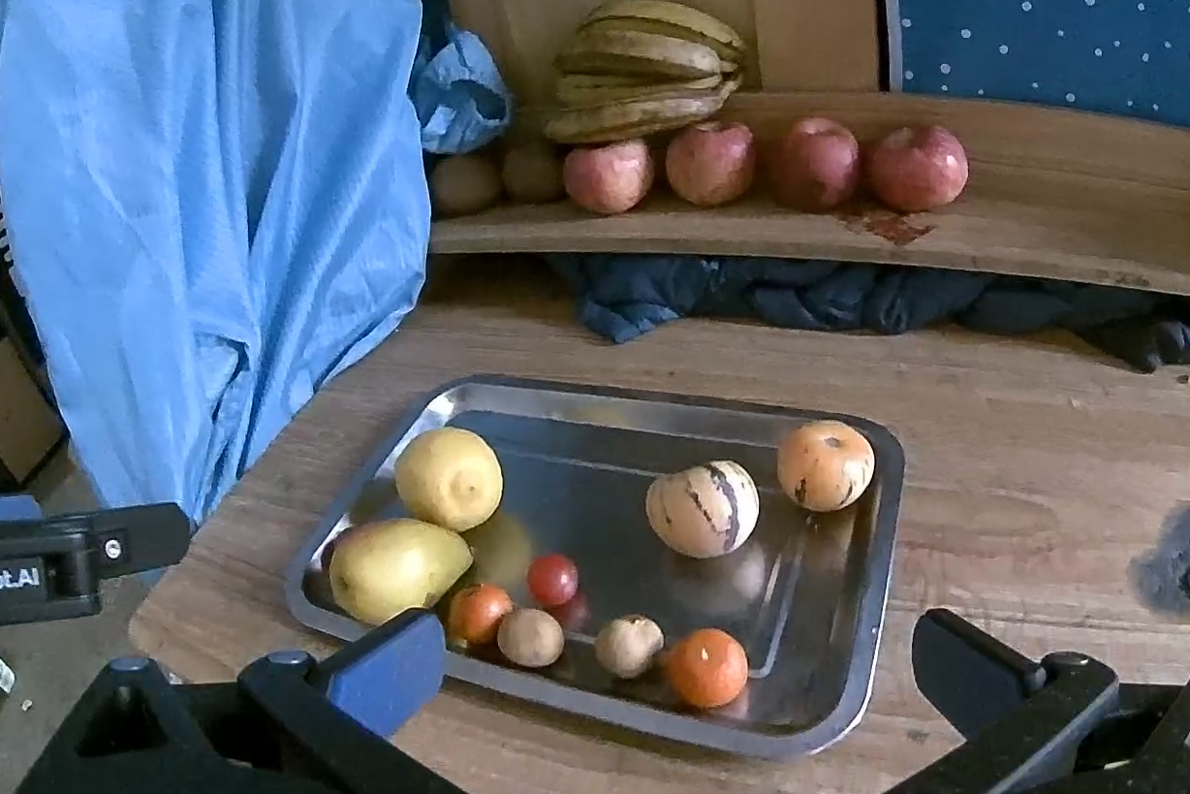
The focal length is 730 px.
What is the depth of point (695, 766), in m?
0.277
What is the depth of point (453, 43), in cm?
50.5
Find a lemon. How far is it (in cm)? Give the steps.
Position in the image: (448, 479)
Opposite edges: (437, 526), (461, 429)
Size in the image = √((461 − 437)² + (526 − 429)²) = 100 px
True size ≈ 5.3 cm
Distance = focal length × true size / size in the image = 730 × 5.3 / 100 = 38.7 cm
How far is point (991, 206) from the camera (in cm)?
47.1
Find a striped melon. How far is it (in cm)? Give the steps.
Position in the image: (703, 507)
Opposite edges: (651, 527), (759, 496)
Size in the image = √((759 − 651)² + (527 − 496)²) = 112 px
True size ≈ 5.3 cm
Distance = focal length × true size / size in the image = 730 × 5.3 / 112 = 34.5 cm
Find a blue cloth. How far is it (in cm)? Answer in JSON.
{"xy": [203, 161], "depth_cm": 37.5}
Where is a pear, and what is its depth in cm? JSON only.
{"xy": [395, 566], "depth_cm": 32.1}
